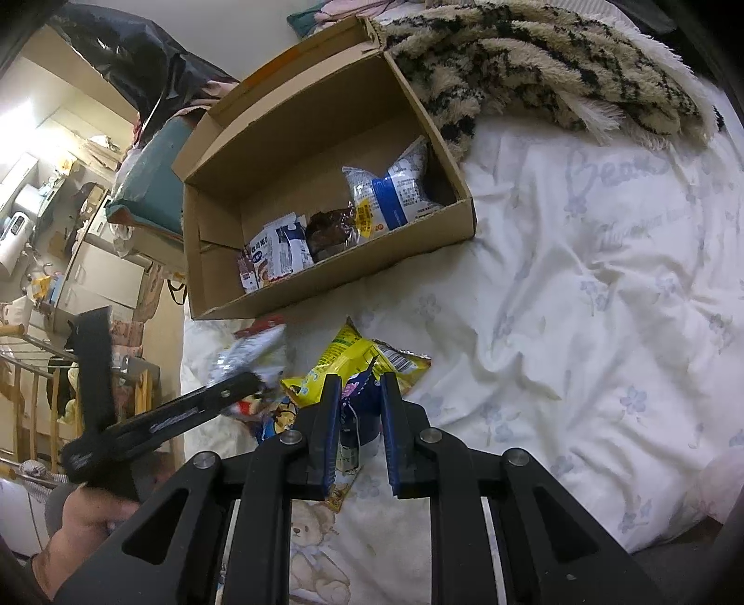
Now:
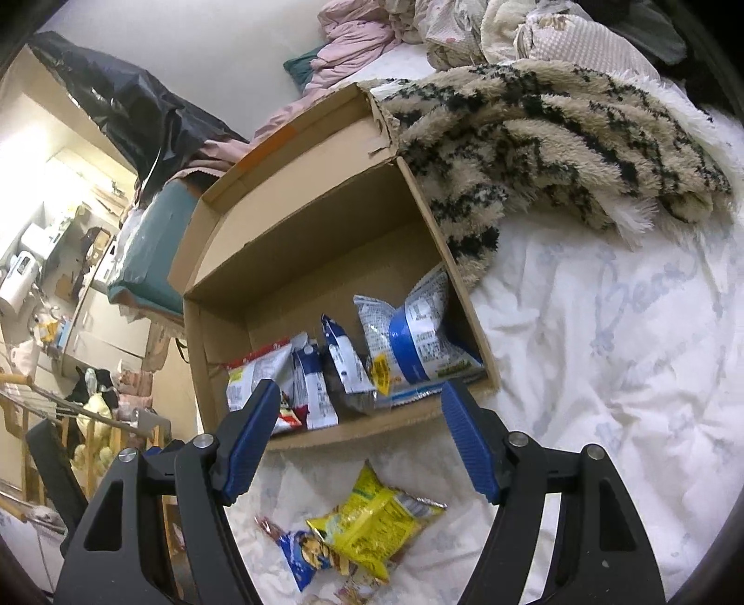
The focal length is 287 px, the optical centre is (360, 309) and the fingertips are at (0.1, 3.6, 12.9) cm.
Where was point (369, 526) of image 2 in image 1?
[347, 370]
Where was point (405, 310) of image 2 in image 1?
[387, 169]
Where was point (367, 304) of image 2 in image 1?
[354, 171]
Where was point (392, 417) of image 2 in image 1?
[373, 246]
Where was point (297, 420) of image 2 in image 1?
[280, 276]
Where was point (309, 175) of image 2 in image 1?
[310, 75]
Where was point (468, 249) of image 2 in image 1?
[448, 136]
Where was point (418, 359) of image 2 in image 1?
[398, 203]
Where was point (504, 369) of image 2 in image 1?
[483, 230]
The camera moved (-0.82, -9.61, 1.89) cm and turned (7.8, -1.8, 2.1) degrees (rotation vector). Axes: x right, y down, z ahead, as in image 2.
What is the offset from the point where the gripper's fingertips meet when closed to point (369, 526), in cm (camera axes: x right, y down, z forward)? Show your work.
Same point in image 1: (347, 370)
Lens distortion: too large to triangulate
Depth by eye ≈ 17.7 cm
Right of the camera ≈ 0.7 cm
Down from the camera ≈ 16.9 cm
From the fingertips = (right, down, depth) - fingertips = (0.7, 16.9, 17.7) - (0.1, 3.6, 12.9) = (0.6, 13.3, 4.8) cm
Would the fingertips close on that exact spot? no
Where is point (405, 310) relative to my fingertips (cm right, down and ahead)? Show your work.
Same point in image 1: (387, 169)
Lens distortion: too large to triangulate
Depth by eye ≈ 23.5 cm
Right of the camera = (x - centre x) * depth / focal length = (405 - 360) * 23.5 / 287 = 3.7 cm
Down from the camera = (y - centre y) * depth / focal length = (310 - 309) * 23.5 / 287 = 0.1 cm
From the fingertips = (right, down, depth) - fingertips = (3.7, 0.1, 23.5) - (0.1, 3.6, 12.9) = (3.6, -3.5, 10.6) cm
Would the fingertips close on that exact spot? no
